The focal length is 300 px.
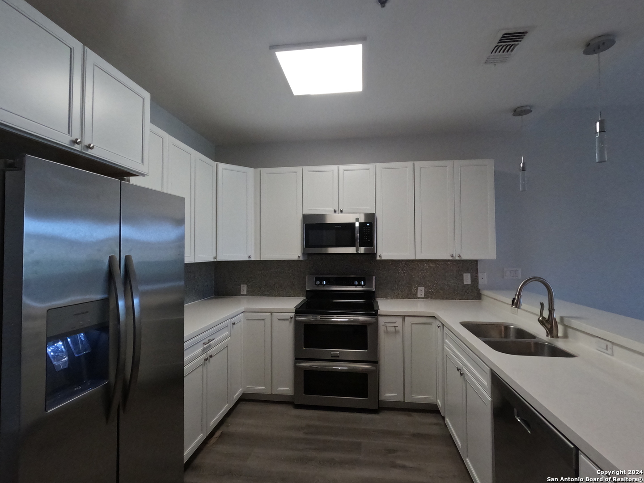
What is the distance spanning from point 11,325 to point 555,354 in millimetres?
2378

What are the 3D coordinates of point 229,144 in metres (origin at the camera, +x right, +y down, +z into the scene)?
(-1.09, -1.14, 3.49)

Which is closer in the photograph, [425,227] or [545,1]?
[545,1]

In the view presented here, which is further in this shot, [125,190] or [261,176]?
[261,176]

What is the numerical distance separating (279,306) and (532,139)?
10.0 ft

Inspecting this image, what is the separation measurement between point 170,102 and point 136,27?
2.90 ft

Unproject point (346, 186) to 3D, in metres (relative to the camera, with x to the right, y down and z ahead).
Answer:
(0.25, -0.56, 3.00)

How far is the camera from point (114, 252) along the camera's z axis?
1.17 m

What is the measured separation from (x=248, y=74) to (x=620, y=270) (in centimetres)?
370

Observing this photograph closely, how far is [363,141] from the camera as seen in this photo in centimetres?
330

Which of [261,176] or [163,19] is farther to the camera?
[261,176]

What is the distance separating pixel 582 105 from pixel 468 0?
2157 millimetres

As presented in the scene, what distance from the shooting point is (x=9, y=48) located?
3.29 feet

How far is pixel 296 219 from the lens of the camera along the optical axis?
10.1 ft

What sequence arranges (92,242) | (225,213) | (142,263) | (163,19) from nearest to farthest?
(92,242) < (142,263) < (163,19) < (225,213)

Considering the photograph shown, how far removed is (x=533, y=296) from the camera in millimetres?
2535

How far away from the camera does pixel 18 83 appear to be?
103 cm

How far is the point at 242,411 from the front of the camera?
262 cm

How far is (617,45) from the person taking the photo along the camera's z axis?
1812 millimetres

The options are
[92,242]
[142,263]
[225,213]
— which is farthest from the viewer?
[225,213]

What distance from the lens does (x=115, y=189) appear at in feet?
3.91

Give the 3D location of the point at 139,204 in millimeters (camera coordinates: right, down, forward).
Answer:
(-804, -162, 1310)

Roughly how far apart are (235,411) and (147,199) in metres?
2.12
